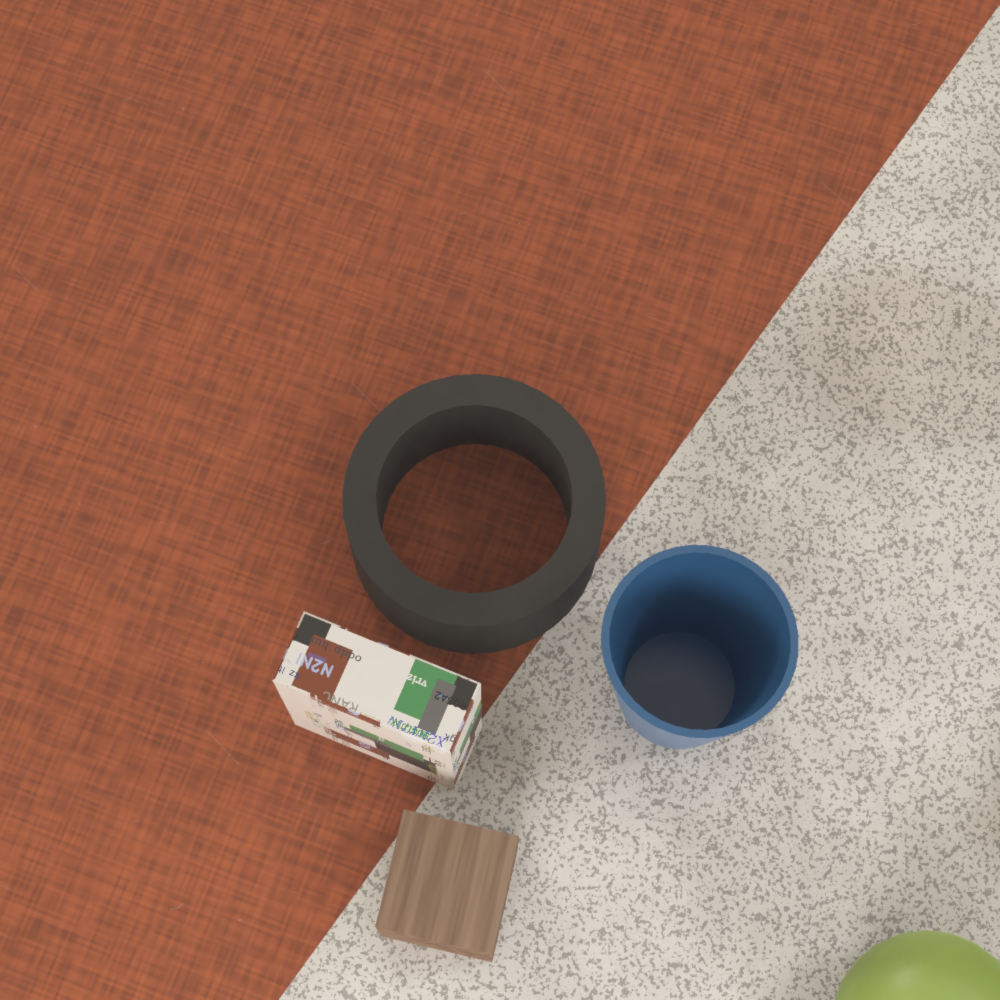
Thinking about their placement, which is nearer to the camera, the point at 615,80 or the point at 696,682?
the point at 696,682

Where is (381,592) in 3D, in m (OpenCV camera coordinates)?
(-0.045, 0.035, 0.761)

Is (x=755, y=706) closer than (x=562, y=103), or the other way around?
(x=755, y=706)

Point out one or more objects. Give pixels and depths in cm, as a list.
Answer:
- cube [447,885]: 72.8 cm

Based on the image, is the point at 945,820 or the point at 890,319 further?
the point at 890,319

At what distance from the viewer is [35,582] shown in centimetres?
80.6

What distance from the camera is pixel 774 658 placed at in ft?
2.404

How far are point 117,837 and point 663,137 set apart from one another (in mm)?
375

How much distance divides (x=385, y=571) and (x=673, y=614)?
11.5cm

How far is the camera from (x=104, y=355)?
83.5cm

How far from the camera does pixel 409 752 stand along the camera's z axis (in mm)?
735

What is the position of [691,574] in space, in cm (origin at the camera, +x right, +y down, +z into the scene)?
(7.2, 2.8, 74.2)

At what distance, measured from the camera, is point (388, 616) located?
79.4 centimetres

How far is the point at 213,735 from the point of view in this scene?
2.586ft

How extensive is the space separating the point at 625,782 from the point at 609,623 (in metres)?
0.096

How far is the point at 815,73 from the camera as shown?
87.5 cm

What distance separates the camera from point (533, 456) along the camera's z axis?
31.98 inches

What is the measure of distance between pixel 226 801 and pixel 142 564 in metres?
0.104
